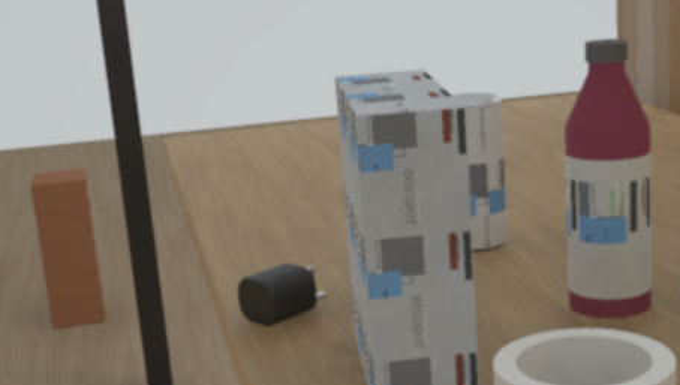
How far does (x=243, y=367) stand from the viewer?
2.665ft

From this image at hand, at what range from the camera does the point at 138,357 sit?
261.0 cm

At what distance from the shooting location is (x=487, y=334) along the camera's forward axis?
2.722 feet

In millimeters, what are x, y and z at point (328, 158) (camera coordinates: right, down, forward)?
(-13, -43, 1465)

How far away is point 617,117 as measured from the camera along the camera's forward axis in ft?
2.656

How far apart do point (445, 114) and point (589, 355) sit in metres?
0.168

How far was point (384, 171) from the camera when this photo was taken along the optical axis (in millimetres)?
659

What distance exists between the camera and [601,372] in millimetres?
683

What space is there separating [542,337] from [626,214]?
0.176m

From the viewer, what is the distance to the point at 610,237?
826 millimetres

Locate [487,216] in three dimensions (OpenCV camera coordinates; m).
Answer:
(0.128, 0.021, 1.016)

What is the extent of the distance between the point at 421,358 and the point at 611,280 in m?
0.211

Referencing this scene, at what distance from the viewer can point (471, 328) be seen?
0.685 metres

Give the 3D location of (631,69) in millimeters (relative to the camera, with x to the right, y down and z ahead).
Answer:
(440, -186, 1759)

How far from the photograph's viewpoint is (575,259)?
2.779 feet

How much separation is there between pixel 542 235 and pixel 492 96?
142mm
